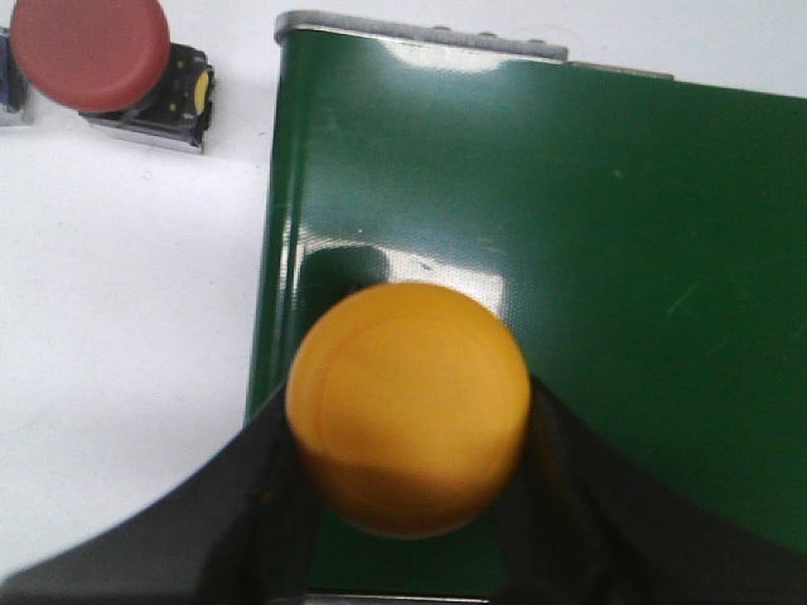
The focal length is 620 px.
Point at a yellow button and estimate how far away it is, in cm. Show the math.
Pixel: (407, 396)
Endpoints: (388, 534), (424, 283)
Apparent span = sqrt((424 - 388)^2 + (534 - 283)^2) = 254 px
Physical span ≈ 4.3 cm
Distance from the camera = focal length * physical span / apparent span = 620 * 4.3 / 254 = 10.5 cm
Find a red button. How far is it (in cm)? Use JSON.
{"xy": [93, 53], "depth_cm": 16.1}
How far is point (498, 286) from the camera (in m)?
0.175
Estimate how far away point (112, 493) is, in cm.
23.0
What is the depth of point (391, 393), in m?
0.101
